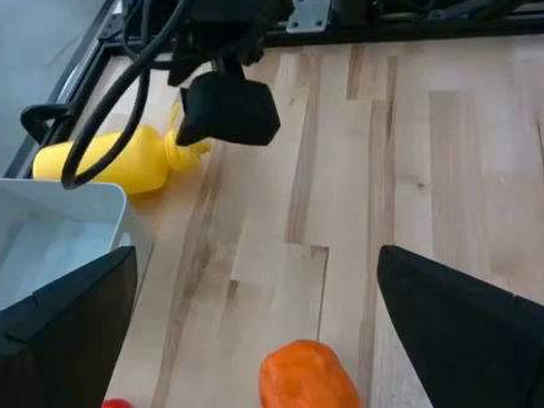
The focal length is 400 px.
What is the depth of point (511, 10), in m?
0.425
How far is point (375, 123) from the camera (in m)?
0.427
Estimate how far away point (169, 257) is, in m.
0.406
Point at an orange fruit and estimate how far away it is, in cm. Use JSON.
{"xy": [310, 373], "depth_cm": 26.3}
